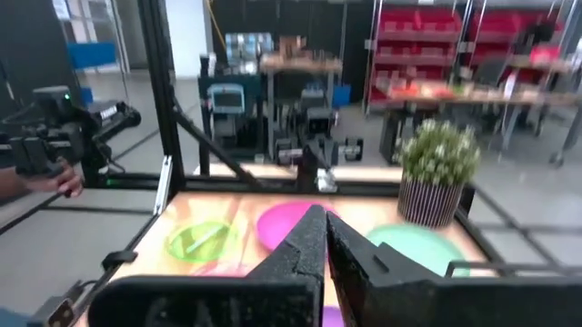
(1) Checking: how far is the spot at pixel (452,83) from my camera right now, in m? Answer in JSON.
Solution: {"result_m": 3.362}
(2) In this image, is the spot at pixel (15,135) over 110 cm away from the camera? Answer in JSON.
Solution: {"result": false}
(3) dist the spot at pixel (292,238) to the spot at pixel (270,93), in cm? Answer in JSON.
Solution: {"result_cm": 292.5}
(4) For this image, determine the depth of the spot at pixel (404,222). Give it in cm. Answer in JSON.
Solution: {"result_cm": 69.7}
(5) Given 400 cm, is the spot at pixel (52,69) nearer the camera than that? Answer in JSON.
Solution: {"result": true}
